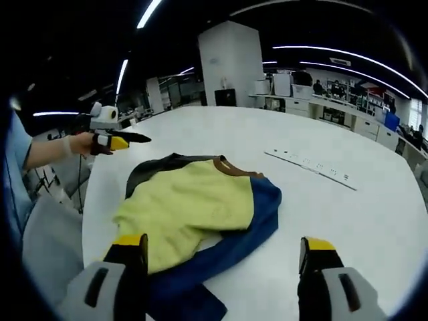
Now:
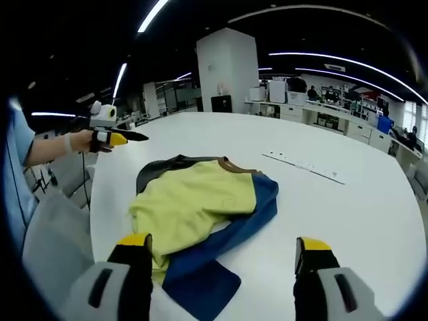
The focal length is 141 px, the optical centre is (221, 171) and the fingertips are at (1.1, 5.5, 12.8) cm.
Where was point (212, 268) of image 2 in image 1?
[197, 293]
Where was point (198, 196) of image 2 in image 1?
[188, 204]
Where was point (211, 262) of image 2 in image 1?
[197, 286]
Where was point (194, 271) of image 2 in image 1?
[177, 294]
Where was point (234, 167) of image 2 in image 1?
[232, 169]
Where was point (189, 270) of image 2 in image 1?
[172, 292]
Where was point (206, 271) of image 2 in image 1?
[190, 297]
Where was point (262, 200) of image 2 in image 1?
[261, 211]
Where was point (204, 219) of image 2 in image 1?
[191, 233]
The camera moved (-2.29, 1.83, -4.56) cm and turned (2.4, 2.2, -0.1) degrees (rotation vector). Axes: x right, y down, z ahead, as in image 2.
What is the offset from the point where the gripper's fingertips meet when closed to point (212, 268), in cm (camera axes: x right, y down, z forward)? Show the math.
Match in image 1: (197, 293)
Lens distortion: too large to triangulate
Estimated depth ≈ 16.7 cm
Right of the camera ≈ -1.3 cm
Down from the camera ≈ 13.9 cm
From the fingertips = (right, down, depth) - fingertips = (-1.3, 13.9, 16.7) - (1.1, 5.5, 12.8) = (-2.4, 8.4, 3.9) cm
If I closed now, would that point be between the fingertips? no
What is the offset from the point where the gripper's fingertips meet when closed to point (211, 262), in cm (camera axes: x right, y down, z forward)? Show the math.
Match in image 1: (197, 286)
Lens distortion: too large to triangulate
Estimated depth ≈ 17.5 cm
Right of the camera ≈ -1.4 cm
Down from the camera ≈ 13.3 cm
From the fingertips = (right, down, depth) - fingertips = (-1.4, 13.3, 17.5) - (1.1, 5.5, 12.8) = (-2.5, 7.8, 4.7) cm
If I closed now, would that point be between the fingertips? no
